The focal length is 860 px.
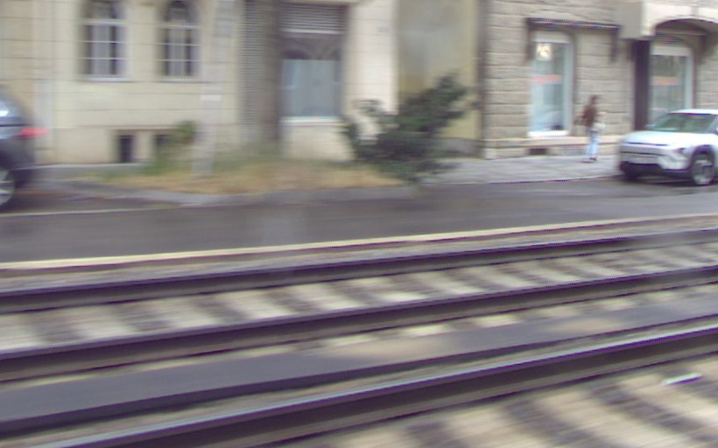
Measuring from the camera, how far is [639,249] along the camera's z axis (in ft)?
32.9

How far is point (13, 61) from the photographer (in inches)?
579

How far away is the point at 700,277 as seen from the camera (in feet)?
28.2

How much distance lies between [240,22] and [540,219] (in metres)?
9.28

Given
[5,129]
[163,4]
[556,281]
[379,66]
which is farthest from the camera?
[379,66]

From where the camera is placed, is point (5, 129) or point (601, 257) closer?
point (601, 257)

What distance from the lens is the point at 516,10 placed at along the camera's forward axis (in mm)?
22065

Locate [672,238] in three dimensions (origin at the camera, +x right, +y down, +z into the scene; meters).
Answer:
(3.63, 0.13, 10.65)

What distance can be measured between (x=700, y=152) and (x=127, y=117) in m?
11.9

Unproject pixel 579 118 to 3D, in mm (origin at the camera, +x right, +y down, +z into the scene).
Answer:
(5399, -2540, 21928)

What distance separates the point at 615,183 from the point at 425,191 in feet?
15.4

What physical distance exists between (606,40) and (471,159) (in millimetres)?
6589

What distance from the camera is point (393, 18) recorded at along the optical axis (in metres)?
24.1

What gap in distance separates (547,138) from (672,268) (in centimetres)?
1514

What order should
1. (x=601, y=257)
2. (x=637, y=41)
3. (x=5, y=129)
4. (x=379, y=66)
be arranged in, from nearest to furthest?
(x=601, y=257) < (x=5, y=129) < (x=379, y=66) < (x=637, y=41)

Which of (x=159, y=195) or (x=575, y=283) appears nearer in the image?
(x=575, y=283)

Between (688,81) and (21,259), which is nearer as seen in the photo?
(21,259)

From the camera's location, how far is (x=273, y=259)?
817cm

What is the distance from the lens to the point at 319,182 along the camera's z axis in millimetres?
13345

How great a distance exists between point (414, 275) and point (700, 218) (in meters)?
5.69

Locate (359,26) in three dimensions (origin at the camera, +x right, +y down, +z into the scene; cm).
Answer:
(1, -425, 1915)

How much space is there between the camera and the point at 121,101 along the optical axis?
16039 mm

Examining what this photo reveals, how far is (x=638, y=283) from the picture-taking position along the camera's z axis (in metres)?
7.84
